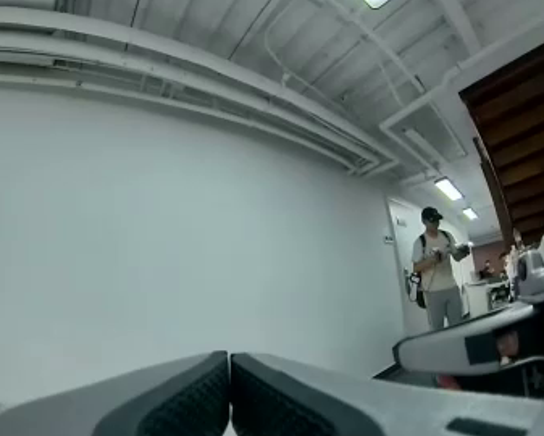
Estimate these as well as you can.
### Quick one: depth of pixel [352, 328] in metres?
2.01

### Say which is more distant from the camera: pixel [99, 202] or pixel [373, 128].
pixel [373, 128]

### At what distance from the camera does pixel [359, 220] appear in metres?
2.49

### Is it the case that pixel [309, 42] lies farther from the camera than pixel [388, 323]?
no

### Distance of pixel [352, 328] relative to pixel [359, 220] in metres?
1.06

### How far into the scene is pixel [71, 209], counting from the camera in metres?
0.99

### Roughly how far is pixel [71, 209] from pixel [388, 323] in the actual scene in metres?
2.90

